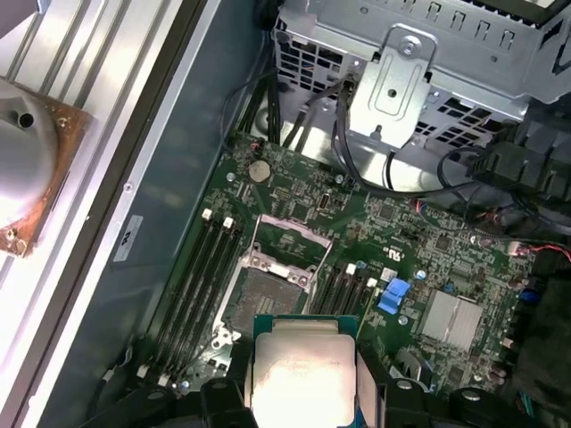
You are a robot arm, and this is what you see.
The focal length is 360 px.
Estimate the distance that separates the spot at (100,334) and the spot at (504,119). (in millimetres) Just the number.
322
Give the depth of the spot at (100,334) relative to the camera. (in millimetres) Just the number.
233
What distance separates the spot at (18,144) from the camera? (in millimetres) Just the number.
304
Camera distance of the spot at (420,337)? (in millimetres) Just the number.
316
